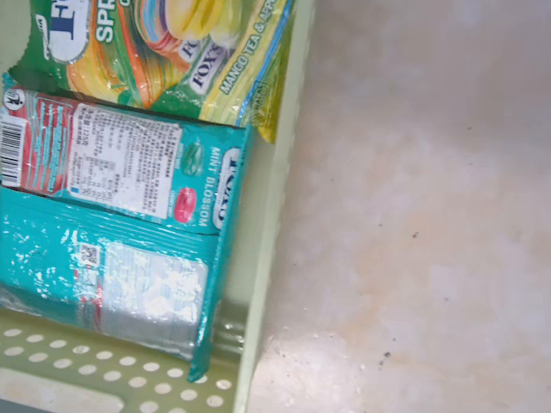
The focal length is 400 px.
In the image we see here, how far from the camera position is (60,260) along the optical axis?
23.8cm

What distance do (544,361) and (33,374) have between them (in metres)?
0.285

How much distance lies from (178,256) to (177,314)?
32mm

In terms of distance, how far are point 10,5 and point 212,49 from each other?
0.144m

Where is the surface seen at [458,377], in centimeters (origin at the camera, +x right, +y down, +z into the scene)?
(11.0, 9.6, 23.2)

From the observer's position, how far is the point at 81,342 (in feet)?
0.805

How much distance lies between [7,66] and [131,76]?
104mm

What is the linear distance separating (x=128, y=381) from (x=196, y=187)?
10.4 cm

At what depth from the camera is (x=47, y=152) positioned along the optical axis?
0.231 m

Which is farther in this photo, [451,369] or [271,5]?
[451,369]

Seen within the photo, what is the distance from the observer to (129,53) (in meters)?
0.219

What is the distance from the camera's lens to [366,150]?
231 mm

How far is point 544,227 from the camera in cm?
21.6

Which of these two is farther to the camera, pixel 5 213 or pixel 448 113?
pixel 5 213

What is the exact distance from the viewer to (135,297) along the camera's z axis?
0.233m

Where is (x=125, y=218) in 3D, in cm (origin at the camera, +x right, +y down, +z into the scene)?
(-8.1, 0.7, 22.7)

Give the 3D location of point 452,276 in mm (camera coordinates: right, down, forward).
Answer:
(104, 39, 228)

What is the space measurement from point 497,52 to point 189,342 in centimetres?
23.0

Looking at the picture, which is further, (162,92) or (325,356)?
(325,356)

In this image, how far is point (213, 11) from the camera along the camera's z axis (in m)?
0.214

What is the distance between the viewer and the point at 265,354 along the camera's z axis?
252 millimetres
